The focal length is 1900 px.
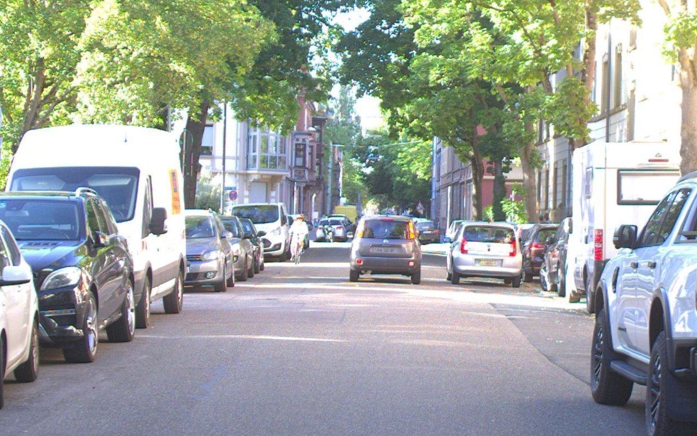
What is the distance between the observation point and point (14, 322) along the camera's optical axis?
14333 millimetres

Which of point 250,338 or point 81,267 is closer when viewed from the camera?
point 81,267

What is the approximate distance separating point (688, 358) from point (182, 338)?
11361mm

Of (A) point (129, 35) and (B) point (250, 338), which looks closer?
(B) point (250, 338)

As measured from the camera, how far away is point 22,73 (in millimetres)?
42270

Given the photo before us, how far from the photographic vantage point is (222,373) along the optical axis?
57.6 feet

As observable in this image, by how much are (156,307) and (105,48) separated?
16800 mm

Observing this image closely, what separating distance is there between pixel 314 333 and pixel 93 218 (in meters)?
3.94

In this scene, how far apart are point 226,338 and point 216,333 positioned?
43.3 inches

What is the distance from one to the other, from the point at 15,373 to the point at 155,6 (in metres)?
26.3

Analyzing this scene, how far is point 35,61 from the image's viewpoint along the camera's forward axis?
40845 millimetres

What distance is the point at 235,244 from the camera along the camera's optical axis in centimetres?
3575

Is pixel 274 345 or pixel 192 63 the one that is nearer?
pixel 274 345

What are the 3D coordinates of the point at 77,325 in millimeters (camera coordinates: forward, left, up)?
(18443, 2632, -1031)

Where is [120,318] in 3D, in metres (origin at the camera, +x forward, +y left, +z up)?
(19.87, 2.38, -1.05)

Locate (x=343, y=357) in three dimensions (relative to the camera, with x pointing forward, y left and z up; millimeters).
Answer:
(19508, 54, -1427)

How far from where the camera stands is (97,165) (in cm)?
2528

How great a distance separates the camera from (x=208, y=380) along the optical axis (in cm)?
1700

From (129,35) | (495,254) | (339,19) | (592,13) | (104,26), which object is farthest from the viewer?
(339,19)

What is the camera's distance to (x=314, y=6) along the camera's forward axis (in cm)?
7755

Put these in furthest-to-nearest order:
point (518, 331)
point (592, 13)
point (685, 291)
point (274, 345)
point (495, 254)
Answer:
point (495, 254), point (592, 13), point (518, 331), point (274, 345), point (685, 291)

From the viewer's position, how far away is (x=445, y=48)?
232ft

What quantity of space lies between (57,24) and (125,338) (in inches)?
767
